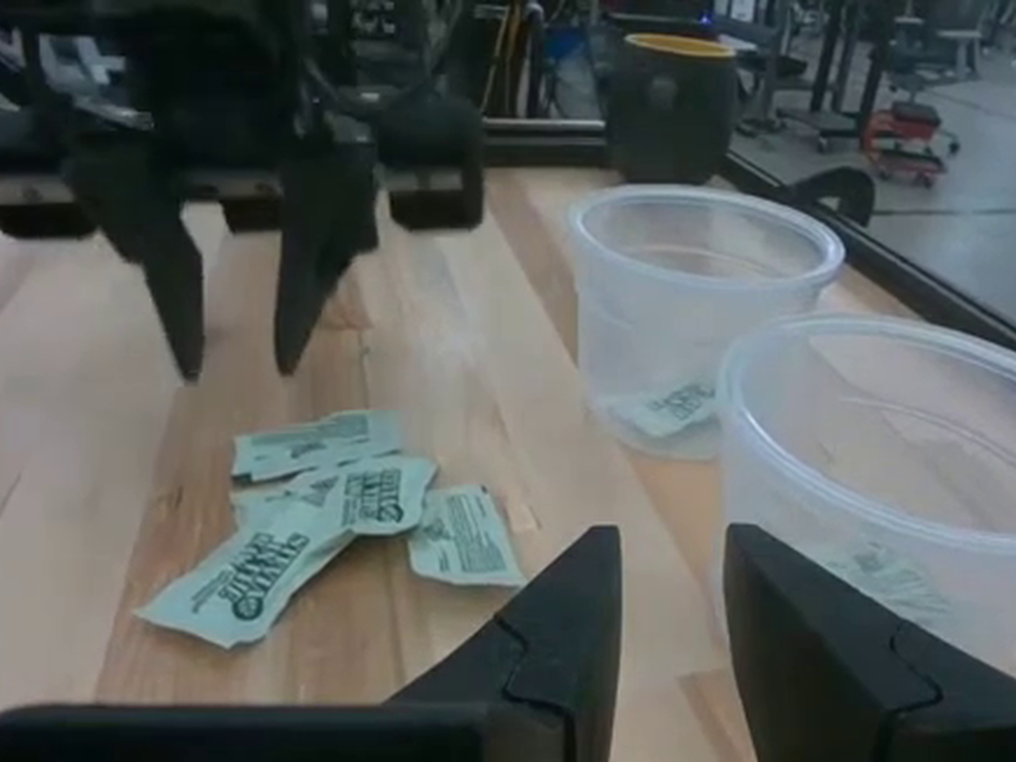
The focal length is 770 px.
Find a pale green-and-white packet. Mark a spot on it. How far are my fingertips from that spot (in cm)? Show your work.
Where the fingertips would meet: pixel (675, 554), depth: about 10.9 cm
Pale green-and-white packet: pixel (462, 555), depth: about 25.7 cm
Forward = object depth - fingertip depth = 25.7 - 10.9 = 14.8 cm
Right of the fingertips: about -5.7 cm
Down from the fingertips: about 2.6 cm
Total distance = sqrt(forward^2 + right^2 + down^2) = sqrt(14.8^2 + (-5.7)^2 + 2.6^2) = 16.1 cm
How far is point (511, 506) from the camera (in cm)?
28.4
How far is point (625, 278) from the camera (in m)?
0.265
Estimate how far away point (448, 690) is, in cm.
6.2
